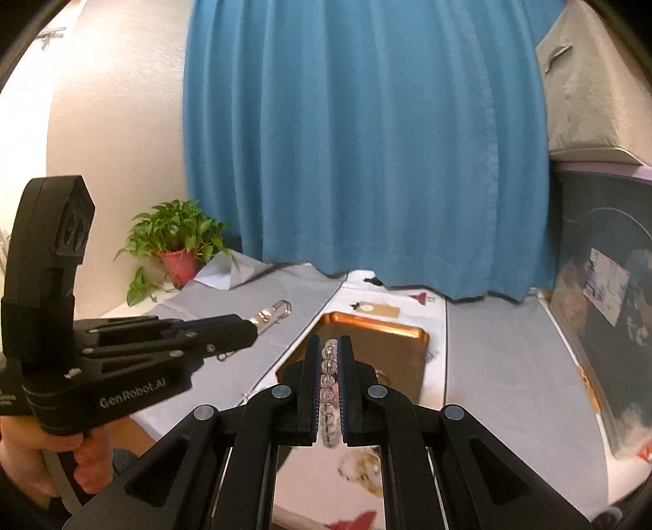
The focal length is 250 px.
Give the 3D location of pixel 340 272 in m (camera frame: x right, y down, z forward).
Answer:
(0.042, -0.008, 0.806)

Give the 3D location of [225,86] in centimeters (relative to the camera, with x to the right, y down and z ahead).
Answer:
(-37.6, -70.4, 68.2)

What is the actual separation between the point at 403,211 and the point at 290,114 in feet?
1.542

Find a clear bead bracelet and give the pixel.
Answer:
[329, 391]

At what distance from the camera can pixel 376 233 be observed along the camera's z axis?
0.726 metres

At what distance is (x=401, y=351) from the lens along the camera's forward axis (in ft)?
1.584

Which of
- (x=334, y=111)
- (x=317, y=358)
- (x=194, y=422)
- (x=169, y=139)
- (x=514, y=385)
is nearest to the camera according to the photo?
(x=194, y=422)

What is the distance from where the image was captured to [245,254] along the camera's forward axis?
0.874 metres

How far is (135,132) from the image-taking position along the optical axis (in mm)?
595

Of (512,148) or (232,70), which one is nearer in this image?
(512,148)

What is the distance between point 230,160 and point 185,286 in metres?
0.484

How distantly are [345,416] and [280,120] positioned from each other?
816 mm

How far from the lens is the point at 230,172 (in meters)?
0.824

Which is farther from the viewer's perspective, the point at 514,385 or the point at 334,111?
the point at 334,111

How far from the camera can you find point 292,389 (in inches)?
3.09

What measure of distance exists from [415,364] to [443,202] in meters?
0.398

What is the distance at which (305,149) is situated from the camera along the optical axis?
718 mm

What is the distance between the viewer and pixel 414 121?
20.34 inches
